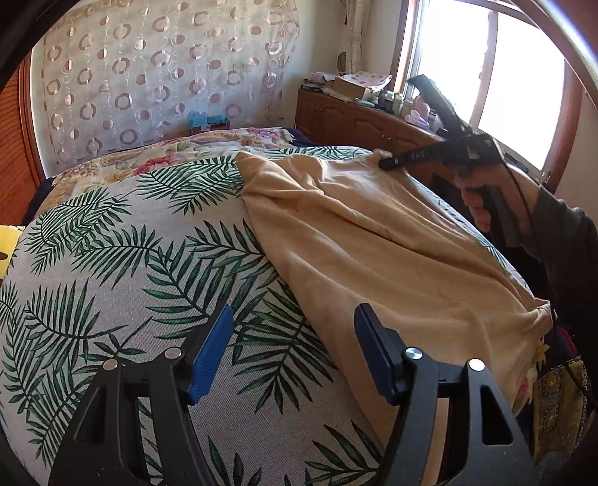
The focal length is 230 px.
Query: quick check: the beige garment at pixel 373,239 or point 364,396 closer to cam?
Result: point 364,396
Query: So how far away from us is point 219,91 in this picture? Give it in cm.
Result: 143 centimetres
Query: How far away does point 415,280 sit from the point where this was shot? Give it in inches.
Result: 6 inches
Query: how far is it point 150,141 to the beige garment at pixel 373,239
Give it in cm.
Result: 189 centimetres
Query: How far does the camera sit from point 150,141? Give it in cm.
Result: 140 centimetres
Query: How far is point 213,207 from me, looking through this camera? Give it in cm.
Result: 22 centimetres
